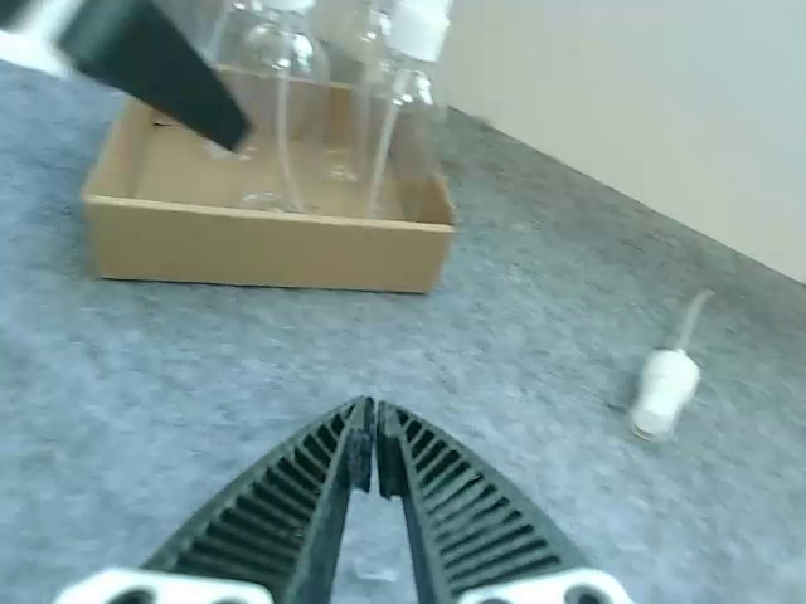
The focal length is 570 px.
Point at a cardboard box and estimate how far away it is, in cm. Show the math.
Pixel: (166, 217)
Edges: (88, 181), (440, 267)
Apparent size = √((440 − 88)² + (267 − 181)²) = 362 px
Actual size ≈ 15.1 cm
Depth = focal length × actual size / apparent size = 570 × 15.1 / 362 = 23.8 cm
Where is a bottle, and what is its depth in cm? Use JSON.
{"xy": [396, 100], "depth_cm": 24.3}
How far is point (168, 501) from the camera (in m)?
0.182
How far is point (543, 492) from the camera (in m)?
0.216
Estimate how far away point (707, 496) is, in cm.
23.3
